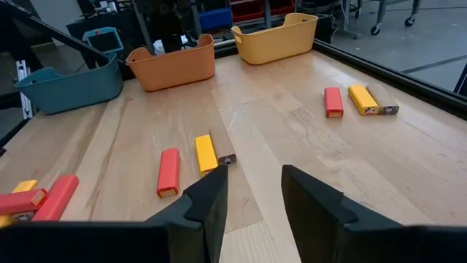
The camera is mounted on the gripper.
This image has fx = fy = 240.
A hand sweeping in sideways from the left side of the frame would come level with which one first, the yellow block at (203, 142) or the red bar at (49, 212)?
the red bar

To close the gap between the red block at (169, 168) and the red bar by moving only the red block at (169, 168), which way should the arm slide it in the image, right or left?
left

